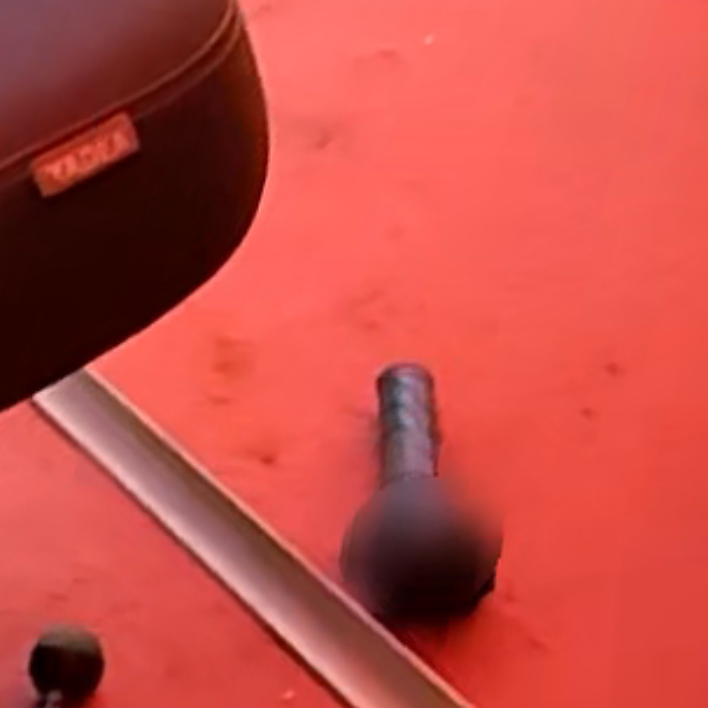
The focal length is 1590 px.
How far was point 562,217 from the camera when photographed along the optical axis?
3.661 feet

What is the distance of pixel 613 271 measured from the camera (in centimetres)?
107.2

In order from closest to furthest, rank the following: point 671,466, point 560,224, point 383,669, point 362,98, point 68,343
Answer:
point 68,343
point 383,669
point 671,466
point 560,224
point 362,98

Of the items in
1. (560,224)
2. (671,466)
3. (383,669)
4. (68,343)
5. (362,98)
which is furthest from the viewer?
(362,98)

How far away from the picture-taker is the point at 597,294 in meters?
1.05

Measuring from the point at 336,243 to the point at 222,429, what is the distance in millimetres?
184

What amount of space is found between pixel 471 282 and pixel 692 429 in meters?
0.19

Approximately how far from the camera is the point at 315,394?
0.99 metres

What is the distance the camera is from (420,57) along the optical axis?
1.28m

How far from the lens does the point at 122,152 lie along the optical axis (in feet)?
1.78

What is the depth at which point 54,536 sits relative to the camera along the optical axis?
36.31 inches

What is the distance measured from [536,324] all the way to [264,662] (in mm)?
309

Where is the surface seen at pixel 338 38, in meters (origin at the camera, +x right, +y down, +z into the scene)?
(-0.013, -0.262, 1.317)

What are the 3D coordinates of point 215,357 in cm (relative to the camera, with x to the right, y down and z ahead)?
(-8.9, 0.2, 102.3)

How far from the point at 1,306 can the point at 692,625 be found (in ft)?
1.45

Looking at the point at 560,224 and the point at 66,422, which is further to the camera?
the point at 560,224

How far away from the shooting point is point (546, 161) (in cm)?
116.7

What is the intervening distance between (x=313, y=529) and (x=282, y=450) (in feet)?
0.18

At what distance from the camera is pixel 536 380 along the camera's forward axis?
998mm

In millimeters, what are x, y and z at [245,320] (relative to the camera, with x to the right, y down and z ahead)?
(-71, -22, 1040)

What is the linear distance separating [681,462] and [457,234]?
0.26m

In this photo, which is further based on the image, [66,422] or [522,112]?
[522,112]

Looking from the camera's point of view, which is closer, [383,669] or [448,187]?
[383,669]
